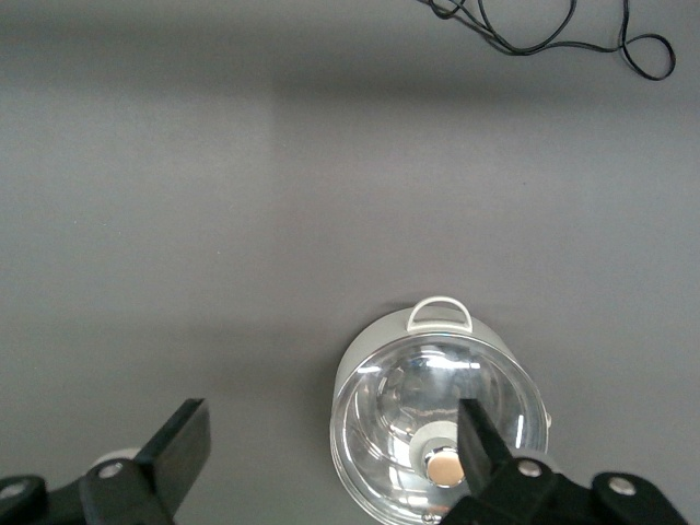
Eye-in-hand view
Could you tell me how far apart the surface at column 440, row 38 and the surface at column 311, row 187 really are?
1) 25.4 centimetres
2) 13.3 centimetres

1)

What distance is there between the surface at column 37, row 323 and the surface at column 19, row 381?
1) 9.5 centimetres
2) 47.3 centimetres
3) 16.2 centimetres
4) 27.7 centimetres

1)

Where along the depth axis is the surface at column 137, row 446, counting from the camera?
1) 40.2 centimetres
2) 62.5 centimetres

2)

